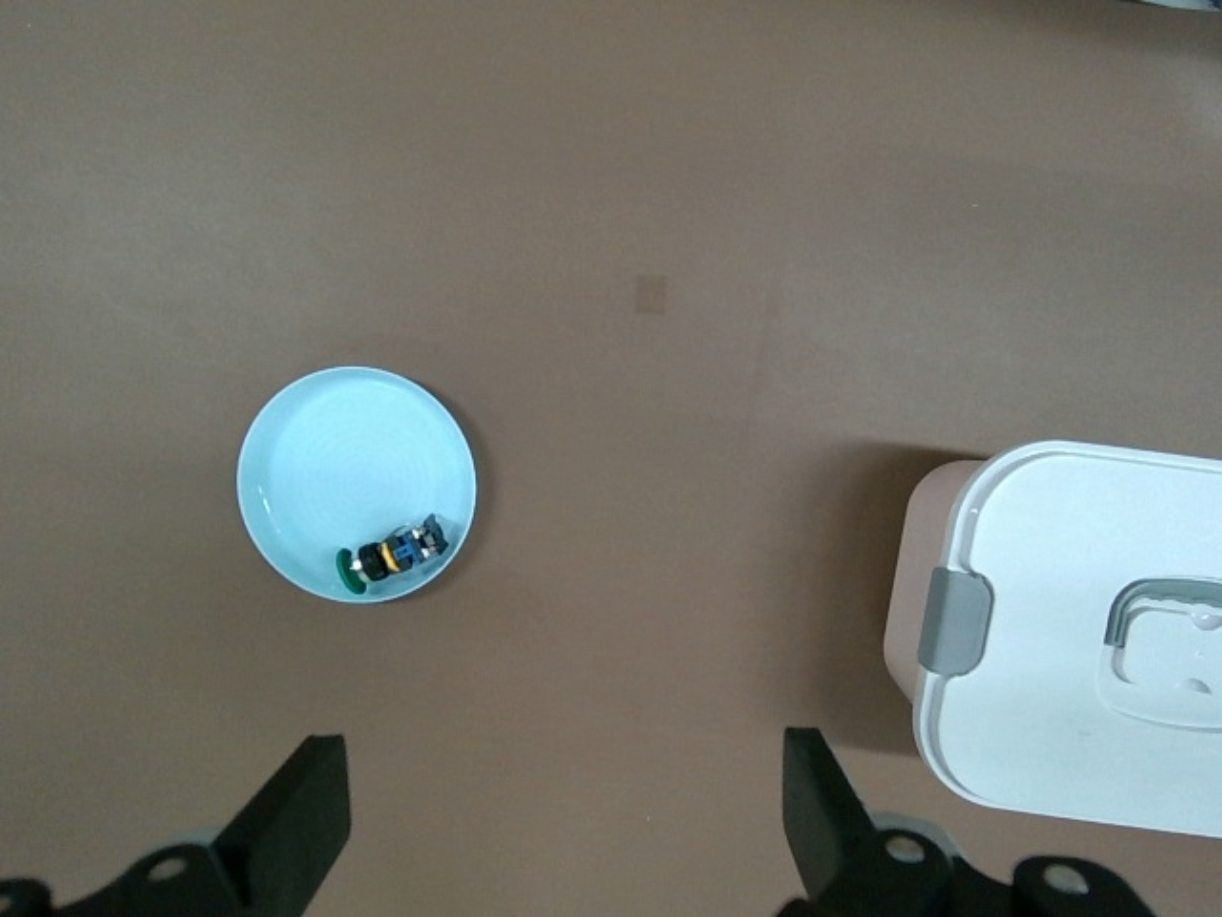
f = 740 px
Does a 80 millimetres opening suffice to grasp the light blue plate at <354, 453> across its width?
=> no
